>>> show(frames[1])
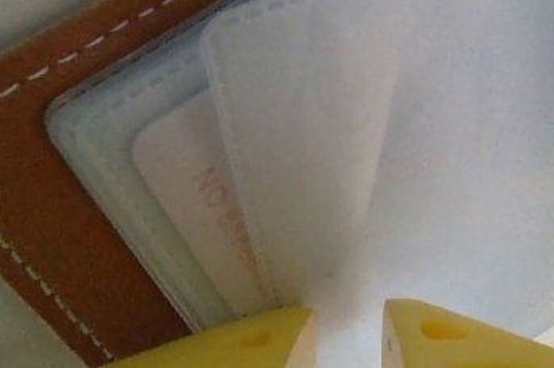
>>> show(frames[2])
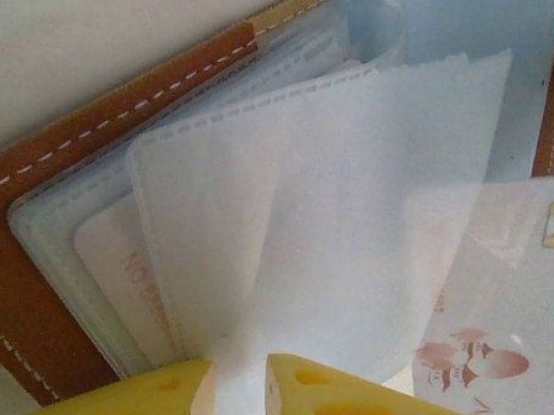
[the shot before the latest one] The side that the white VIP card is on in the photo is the left.
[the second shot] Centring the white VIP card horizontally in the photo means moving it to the right.
